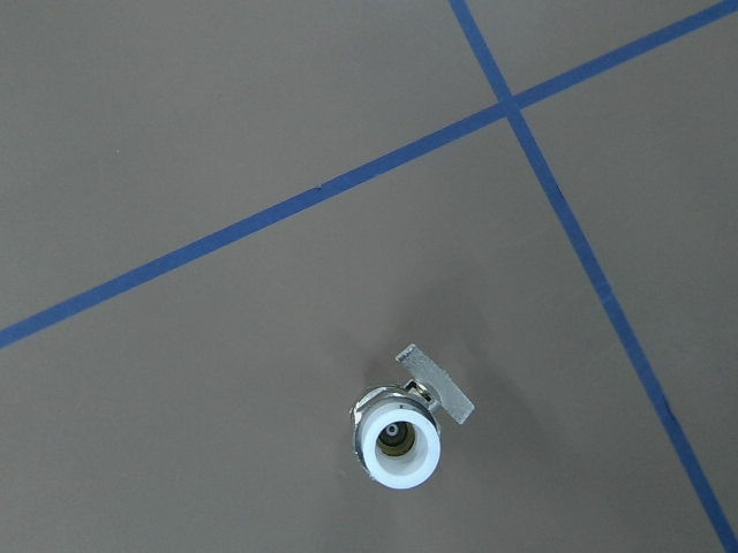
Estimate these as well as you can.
Distance of the spot at (505, 298) from the lens in cm? Answer in JSON.
Answer: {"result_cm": 33.5}
Depth to the spot at (157, 338), please. I need it in cm. Answer in JSON.
Answer: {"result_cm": 32.1}
What is the distance between the camera and the spot at (301, 485) in cm? Answer in JSON.
Answer: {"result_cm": 32.0}
Find the real distance, not the image one, between the spot at (341, 532) and the spot at (340, 236). I need it in cm. Answer in JSON.
Answer: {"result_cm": 17.8}
Calculate the distance from the spot at (157, 338) to the spot at (301, 485). I need it in cm. Answer in JSON.
Answer: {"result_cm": 12.4}
